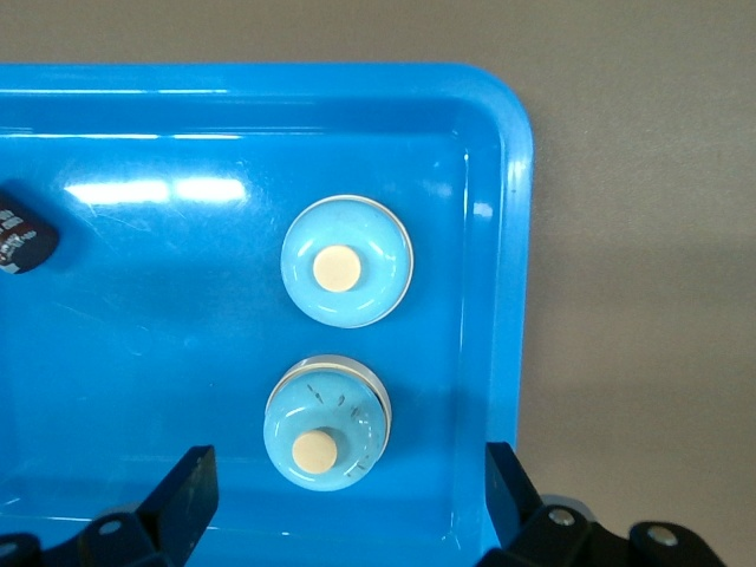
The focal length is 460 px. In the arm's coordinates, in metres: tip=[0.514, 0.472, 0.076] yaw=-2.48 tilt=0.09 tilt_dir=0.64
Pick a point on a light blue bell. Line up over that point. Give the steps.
Light blue bell: pixel (325, 423)
Going straight down, the gripper lands at: (366, 404)
Offset right in the image ≈ -0.017 m
Offset up in the image ≈ -0.006 m
Image right, in the arm's axes = (cos(yaw), sin(yaw)) = (cos(-2.48), sin(-2.48)) = (-0.789, -0.614)
Image up, in the arm's axes = (-sin(yaw), cos(yaw)) = (0.614, -0.789)
Move = offset right * image right + offset up * image up = -0.017 * (-0.789, -0.614) + (-0.006) * (0.614, -0.789) = (0.010, 0.015) m
Goal = tip + move = (0.514, 0.472) + (0.010, 0.015) = (0.524, 0.487) m
Length of the move = sqrt(0.010^2 + 0.015^2) = 0.018 m
Lined up before moving (within 0.02 m)? 0.018 < 0.02, so yes
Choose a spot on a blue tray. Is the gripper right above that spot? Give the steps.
Blue tray: pixel (502, 236)
Going straight down, the gripper lands at: (366, 404)
Offset right in the image ≈ 0.060 m
Offset up in the image ≈ 0.076 m
Image right, in the arm's axes = (cos(yaw), sin(yaw)) = (cos(-2.48), sin(-2.48)) = (-0.789, -0.614)
Image up, in the arm's axes = (-sin(yaw), cos(yaw)) = (0.614, -0.789)
Move = offset right * image right + offset up * image up = 0.060 * (-0.789, -0.614) + 0.076 * (0.614, -0.789) = (-0.001, -0.097) m
Goal = tip + move = (0.514, 0.472) + (-0.001, -0.097) = (0.513, 0.375) m
Length of the move = sqrt((-0.001)^2 + (-0.097)^2) = 0.097 m
Lined up (within 0.02 m)? 0.097 >= 0.02, so no
